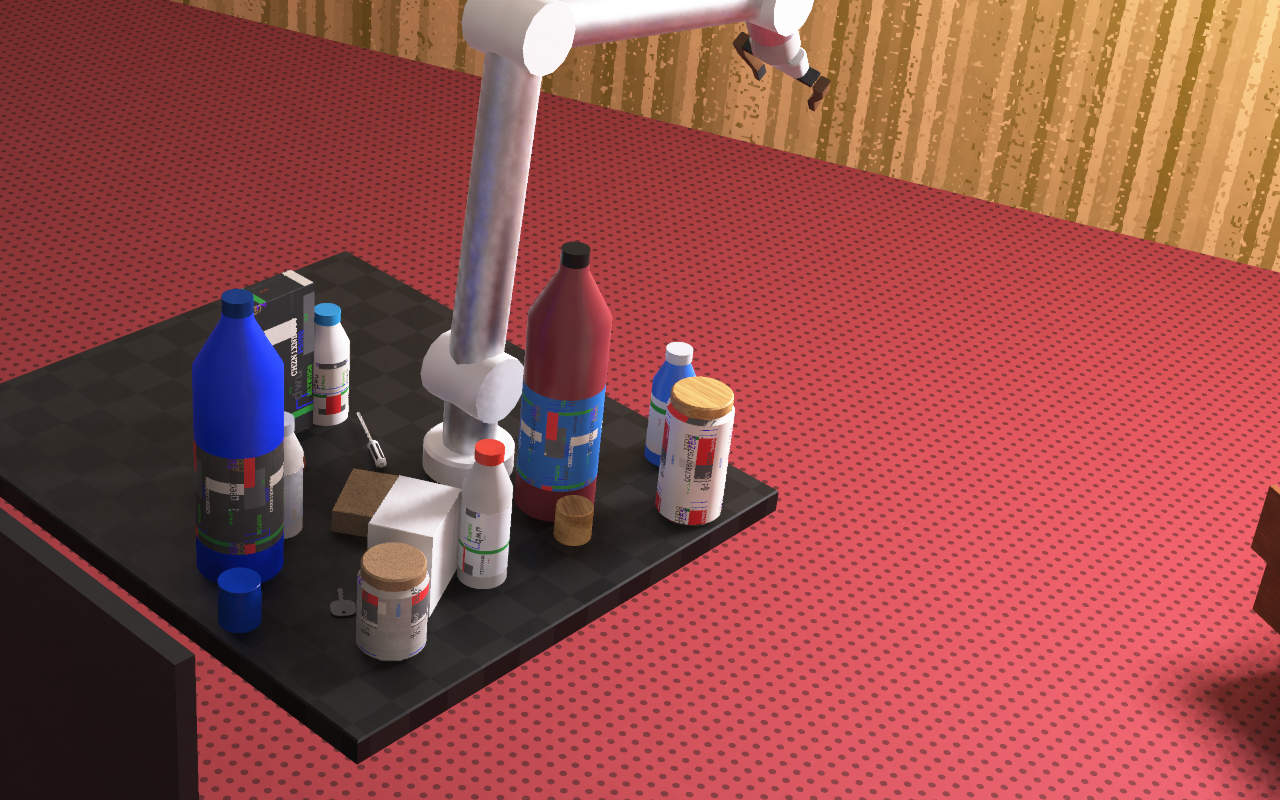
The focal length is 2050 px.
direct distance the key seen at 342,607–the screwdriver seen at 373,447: 0.28 m
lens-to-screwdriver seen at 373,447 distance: 2.29 m
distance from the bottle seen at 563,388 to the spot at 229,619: 0.41 m
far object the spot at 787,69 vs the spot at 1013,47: the spot at 1013,47
